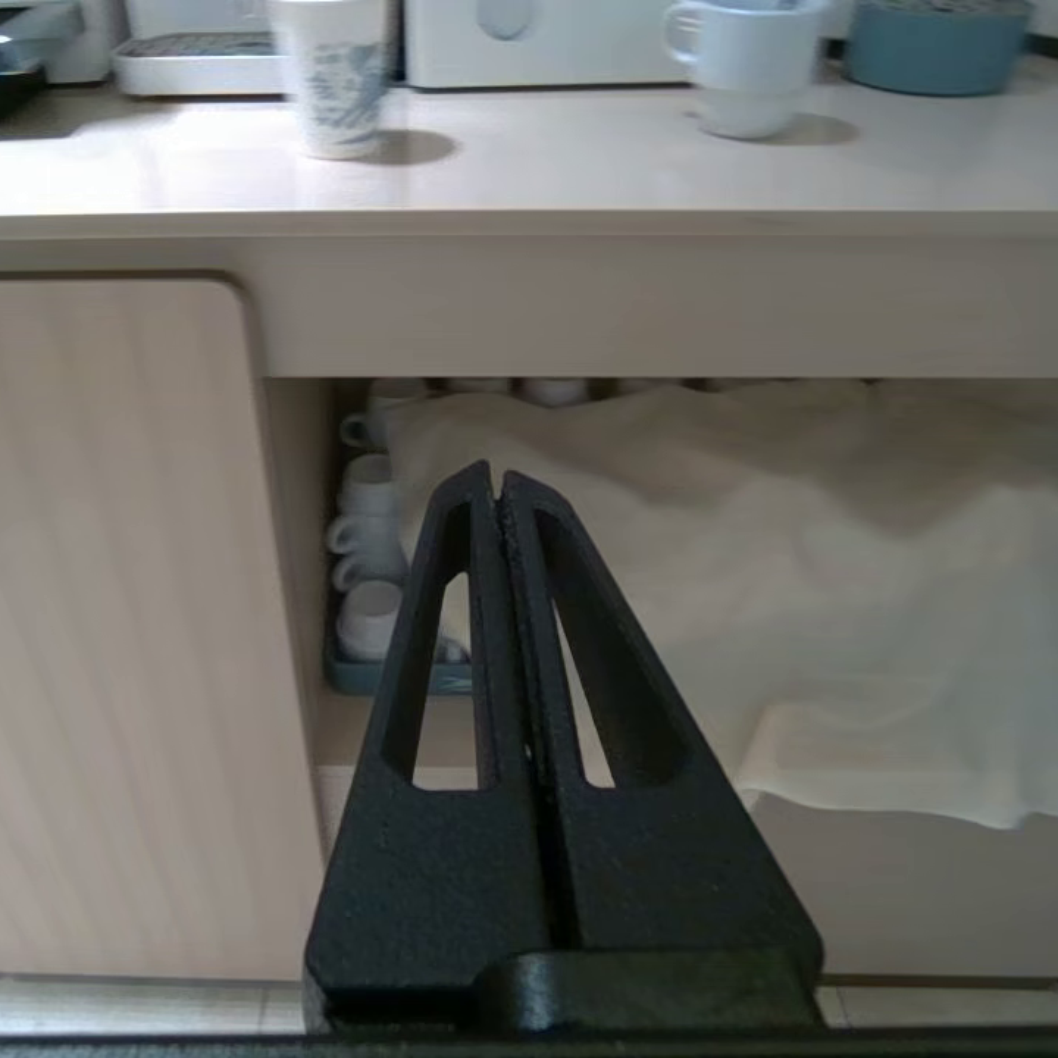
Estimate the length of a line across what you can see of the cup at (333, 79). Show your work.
True size ≈ 6.0 cm
Edges: (282, 79), (384, 79)
Size in pixels = 384 − 282 = 102 px
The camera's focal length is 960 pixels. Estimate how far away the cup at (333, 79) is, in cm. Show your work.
Depth = focal length × true size / size in pixels = 960 × 6.0 / 102 = 56.5 cm
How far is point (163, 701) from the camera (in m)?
0.764
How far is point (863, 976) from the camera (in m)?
1.040
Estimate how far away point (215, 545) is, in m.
0.662
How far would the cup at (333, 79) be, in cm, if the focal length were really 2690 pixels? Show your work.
Depth = focal length × true size / size in pixels = 2690 × 6.0 / 102 = 158.2 cm
